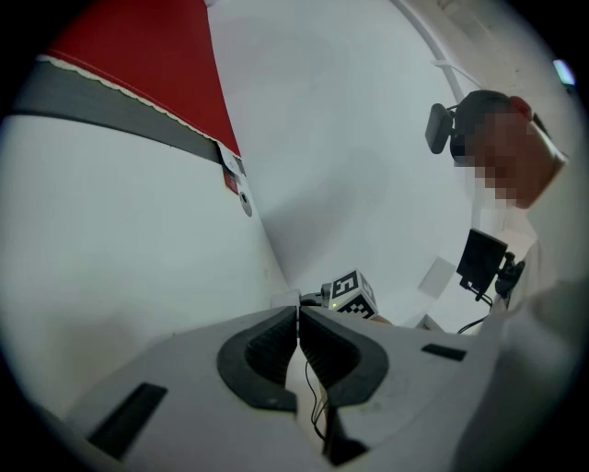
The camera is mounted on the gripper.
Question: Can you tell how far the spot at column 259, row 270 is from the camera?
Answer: ~11.6 inches

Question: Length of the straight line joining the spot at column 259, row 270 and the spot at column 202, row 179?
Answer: ~8.2 inches

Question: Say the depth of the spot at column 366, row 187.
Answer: ~18.8 inches

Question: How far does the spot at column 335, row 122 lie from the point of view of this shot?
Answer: ~15.7 inches

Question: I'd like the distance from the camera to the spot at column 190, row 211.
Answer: ~5.2 inches

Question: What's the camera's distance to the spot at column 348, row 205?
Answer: ~19.4 inches

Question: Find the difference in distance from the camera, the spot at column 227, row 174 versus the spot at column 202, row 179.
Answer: ~3.4 inches

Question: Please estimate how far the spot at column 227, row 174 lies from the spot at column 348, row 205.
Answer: ~16.2 inches

